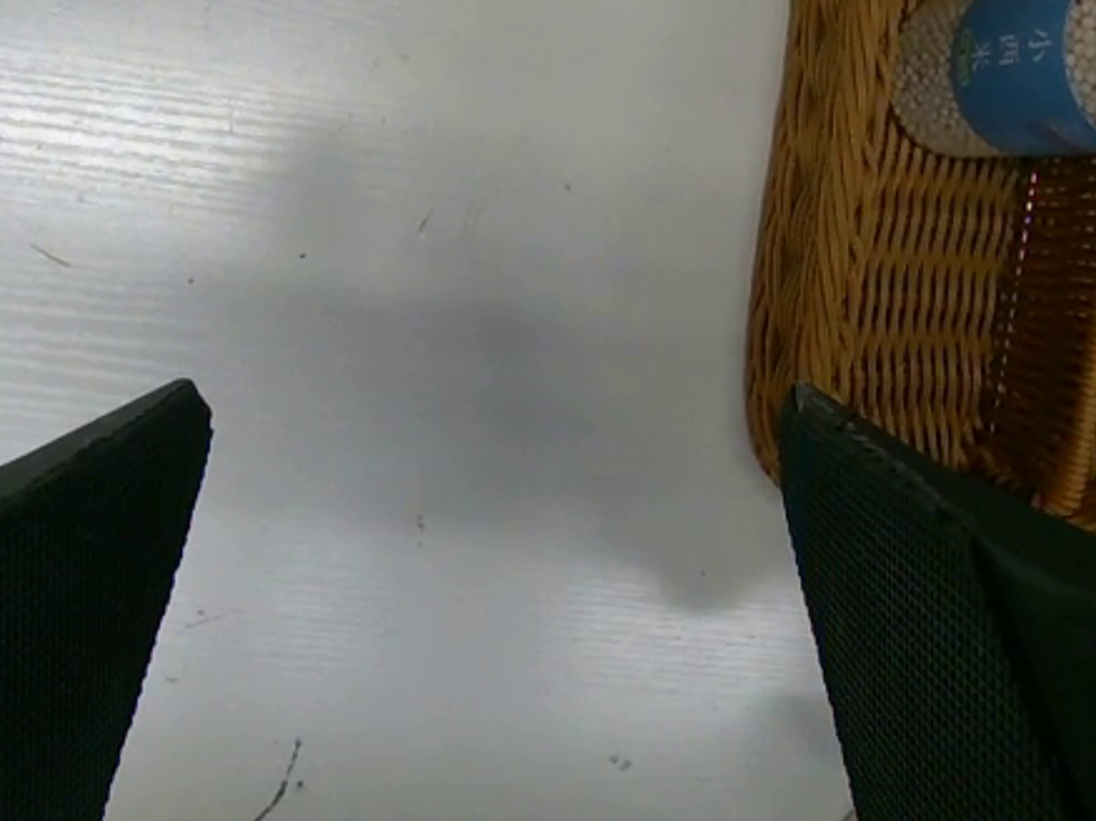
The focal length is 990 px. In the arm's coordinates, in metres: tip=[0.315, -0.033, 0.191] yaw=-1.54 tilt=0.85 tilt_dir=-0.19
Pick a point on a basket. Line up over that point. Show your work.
Basket: at (1089, 331)
Spot straight below the gripper: (379, 301)
Offset right in the picture: about 0.225 m
Offset up in the picture: about -0.009 m
Picture right, in the arm's axes = (cos(yaw), sin(yaw)) = (cos(-1.54), sin(-1.54)) = (0.031, -1.000)
Picture up, in the arm's axes = (-sin(yaw), cos(yaw)) = (1.000, 0.031)
Move = offset right * picture right + offset up * picture up = 0.225 * (0.031, -1.000) + (-0.009) * (1.000, 0.031) = (-0.002, -0.225) m
New position = tip + move = (0.315, -0.033) + (-0.002, -0.225) = (0.313, -0.258) m
Distance to move = sqrt((-0.002)^2 + (-0.225)^2) = 0.225 m
Lined up before the move (within 0.02 m)? 0.225 >= 0.02, so no
